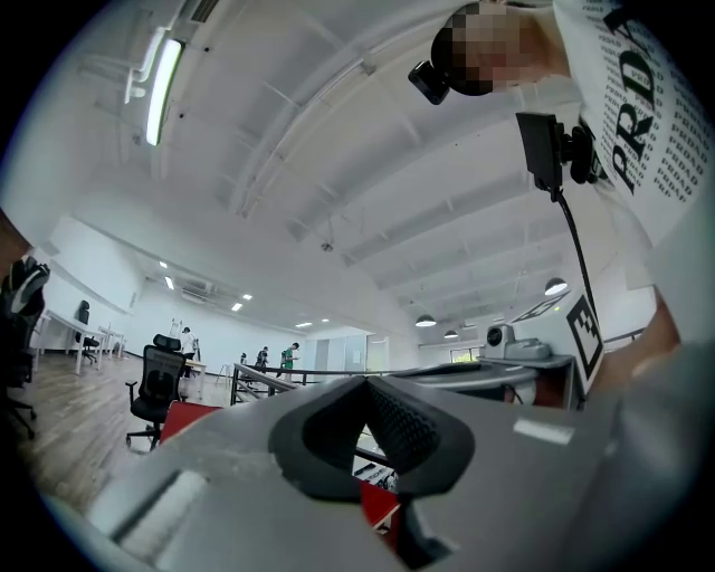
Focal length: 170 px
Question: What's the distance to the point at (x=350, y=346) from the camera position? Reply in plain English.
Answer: The point at (x=350, y=346) is at a depth of 5.25 metres.

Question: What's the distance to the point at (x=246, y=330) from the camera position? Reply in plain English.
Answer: The point at (x=246, y=330) is at a depth of 5.29 metres.

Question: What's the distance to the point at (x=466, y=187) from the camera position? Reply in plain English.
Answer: The point at (x=466, y=187) is at a depth of 2.19 metres.

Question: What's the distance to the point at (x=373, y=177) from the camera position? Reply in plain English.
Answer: The point at (x=373, y=177) is at a depth of 2.10 metres.

